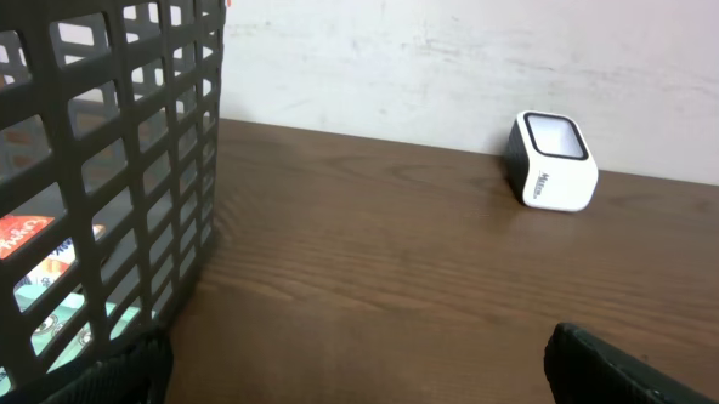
[request] Give the depth of the spot at pixel (413, 124) relative to the camera.
[reply] As far as I can tell, the spot at pixel (413, 124) is 23.9 inches from the camera.
[request] how far is the spot at pixel (616, 371) from the spot at pixel (499, 209) in real life
[reply] Between the spot at pixel (499, 209) and the spot at pixel (616, 371), the distance is 16.9 inches.
[request] Distance between the spot at pixel (303, 245) and the spot at pixel (434, 385) please
[reply] Straight-line distance, the spot at pixel (303, 245) to the spot at pixel (434, 385): 6.8 inches.
